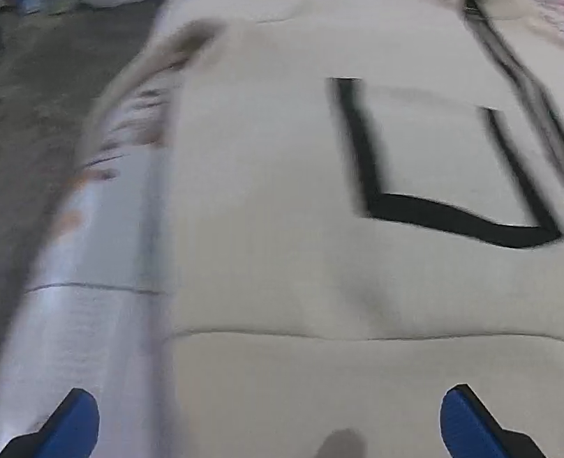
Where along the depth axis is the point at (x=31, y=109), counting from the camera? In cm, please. It's 92.7cm away.
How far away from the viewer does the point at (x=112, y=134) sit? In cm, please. 20.5cm or so.
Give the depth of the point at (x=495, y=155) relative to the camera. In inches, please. Looks like 9.0in.
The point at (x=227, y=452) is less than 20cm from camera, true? yes
